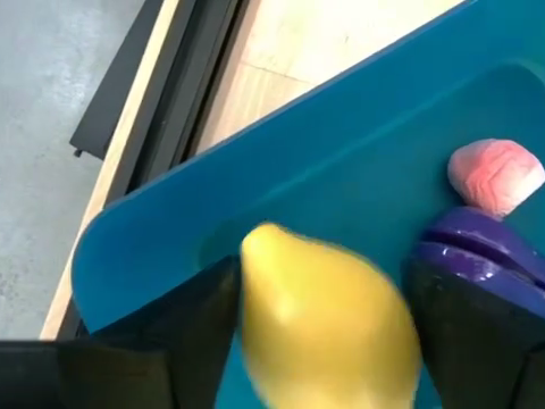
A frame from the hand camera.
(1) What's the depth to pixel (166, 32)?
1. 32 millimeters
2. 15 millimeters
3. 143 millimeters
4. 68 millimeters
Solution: 3. 143 millimeters
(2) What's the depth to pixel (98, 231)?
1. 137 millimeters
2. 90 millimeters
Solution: 2. 90 millimeters
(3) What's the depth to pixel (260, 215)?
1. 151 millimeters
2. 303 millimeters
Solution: 1. 151 millimeters
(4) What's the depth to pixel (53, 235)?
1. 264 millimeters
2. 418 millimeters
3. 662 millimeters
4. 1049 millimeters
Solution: 4. 1049 millimeters
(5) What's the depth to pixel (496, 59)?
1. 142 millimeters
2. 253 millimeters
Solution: 1. 142 millimeters
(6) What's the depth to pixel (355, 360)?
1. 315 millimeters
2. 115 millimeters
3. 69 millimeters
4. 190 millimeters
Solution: 3. 69 millimeters
